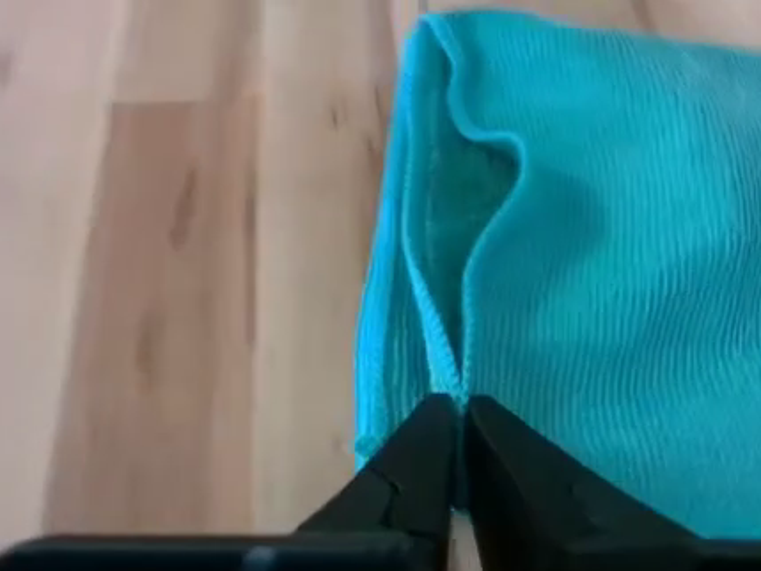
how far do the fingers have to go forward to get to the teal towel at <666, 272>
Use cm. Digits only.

4.7

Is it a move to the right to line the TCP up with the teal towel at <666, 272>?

Yep.

